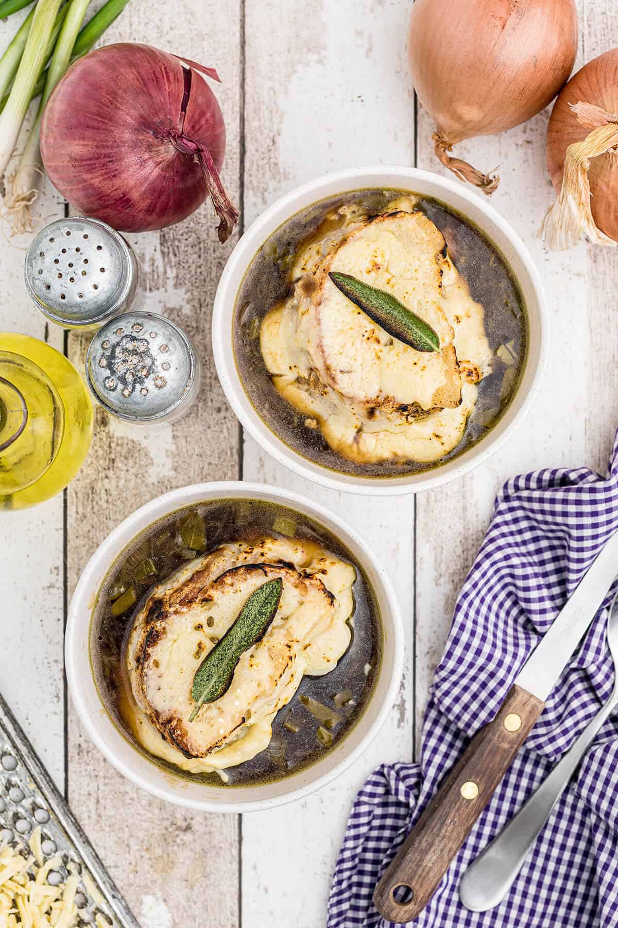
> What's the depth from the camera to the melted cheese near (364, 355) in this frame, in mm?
508 millimeters
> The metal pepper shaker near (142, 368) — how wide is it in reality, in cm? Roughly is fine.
5 centimeters
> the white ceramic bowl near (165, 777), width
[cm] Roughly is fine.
14 centimeters
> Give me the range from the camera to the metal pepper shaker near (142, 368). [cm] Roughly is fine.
53 centimeters
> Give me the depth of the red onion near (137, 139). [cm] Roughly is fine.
51 centimeters
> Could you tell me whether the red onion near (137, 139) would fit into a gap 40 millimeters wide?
no
